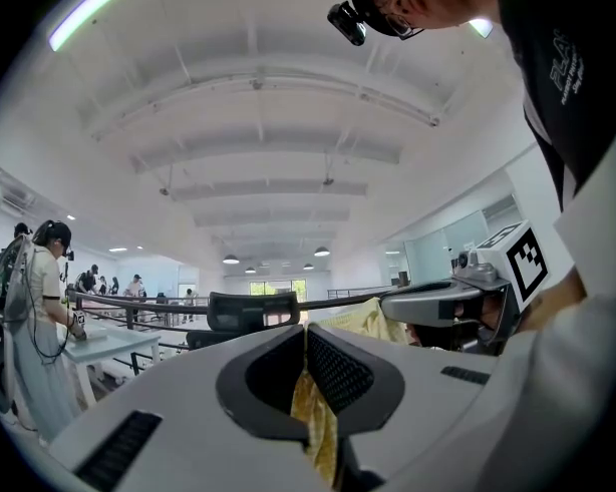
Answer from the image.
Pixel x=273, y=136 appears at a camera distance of 2.4 m.
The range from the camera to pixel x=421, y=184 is 2.7 m.
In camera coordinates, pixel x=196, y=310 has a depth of 1.2 m.
